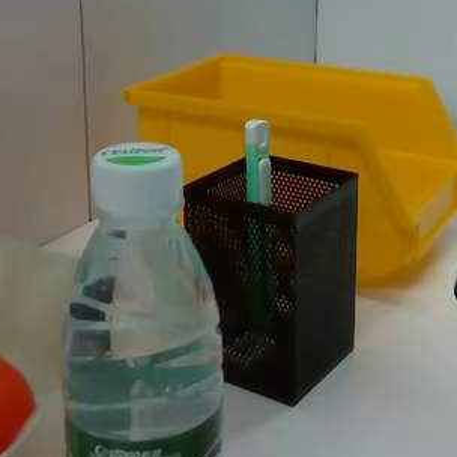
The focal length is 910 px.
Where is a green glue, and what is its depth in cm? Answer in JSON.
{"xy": [256, 181], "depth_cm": 52.5}
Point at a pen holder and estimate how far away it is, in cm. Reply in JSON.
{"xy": [281, 287], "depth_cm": 47.2}
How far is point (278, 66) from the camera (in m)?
0.73
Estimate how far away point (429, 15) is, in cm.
99.4
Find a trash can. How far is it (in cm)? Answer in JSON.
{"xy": [334, 128], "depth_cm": 58.1}
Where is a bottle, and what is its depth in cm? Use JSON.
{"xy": [142, 348], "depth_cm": 31.7}
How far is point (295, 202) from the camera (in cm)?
53.7
